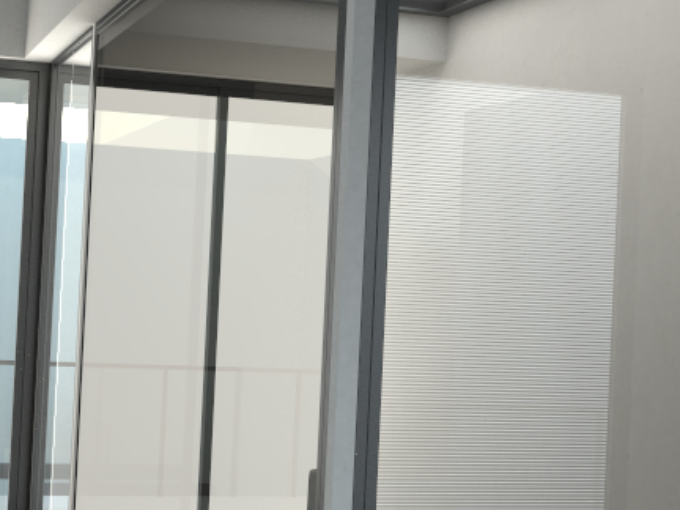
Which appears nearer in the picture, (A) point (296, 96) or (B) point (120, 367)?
(A) point (296, 96)

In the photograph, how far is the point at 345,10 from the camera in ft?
10.7

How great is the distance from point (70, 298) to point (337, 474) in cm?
370

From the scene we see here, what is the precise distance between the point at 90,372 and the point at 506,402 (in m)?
3.05

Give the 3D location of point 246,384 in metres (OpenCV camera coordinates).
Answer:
(-0.26, 0.36, 3.86)

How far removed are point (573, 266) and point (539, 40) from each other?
548 millimetres

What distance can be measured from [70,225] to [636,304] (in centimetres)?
386

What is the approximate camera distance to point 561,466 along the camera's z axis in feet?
11.1

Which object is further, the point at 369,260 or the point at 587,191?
the point at 587,191

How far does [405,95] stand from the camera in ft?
10.7

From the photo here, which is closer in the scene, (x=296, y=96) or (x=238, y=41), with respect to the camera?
(x=296, y=96)

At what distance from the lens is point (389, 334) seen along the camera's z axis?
324 centimetres

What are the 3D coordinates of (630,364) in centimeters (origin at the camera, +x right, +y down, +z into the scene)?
(70, 27, 346)

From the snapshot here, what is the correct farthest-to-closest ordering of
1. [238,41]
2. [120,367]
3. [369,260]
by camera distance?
[120,367] → [238,41] → [369,260]

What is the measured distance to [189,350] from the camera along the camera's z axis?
14.6 feet

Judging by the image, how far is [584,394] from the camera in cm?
342

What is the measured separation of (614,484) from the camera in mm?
3445

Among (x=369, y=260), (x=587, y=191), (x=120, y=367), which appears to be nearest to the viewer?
(x=369, y=260)

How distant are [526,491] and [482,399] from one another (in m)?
0.25

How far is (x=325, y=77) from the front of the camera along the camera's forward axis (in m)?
3.38

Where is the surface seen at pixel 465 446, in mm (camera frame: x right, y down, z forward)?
(291, 448, 3305)

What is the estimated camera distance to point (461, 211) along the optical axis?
330 cm

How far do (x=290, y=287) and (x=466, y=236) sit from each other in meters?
0.50
